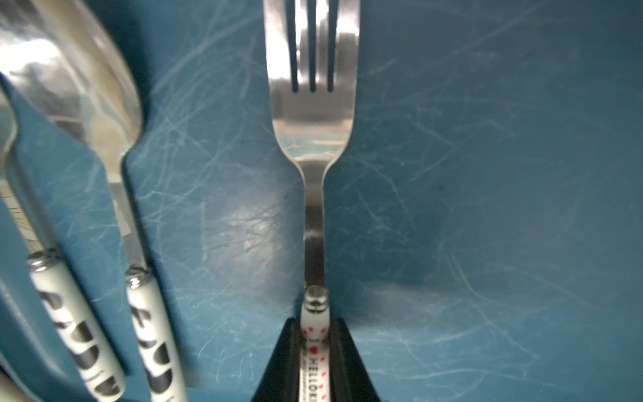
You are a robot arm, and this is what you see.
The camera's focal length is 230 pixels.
Compare the depth of point [168, 293] and the red-dotted fork at pixel [313, 137]; which is closer to the camera?
Answer: red-dotted fork at pixel [313, 137]
Quick one: point [59, 161] or point [287, 15], which is farther out from the camera?
Answer: point [59, 161]
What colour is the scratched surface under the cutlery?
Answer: Dark blue-teal
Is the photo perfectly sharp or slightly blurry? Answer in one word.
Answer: Blurry
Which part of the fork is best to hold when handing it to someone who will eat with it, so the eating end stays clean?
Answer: The handle
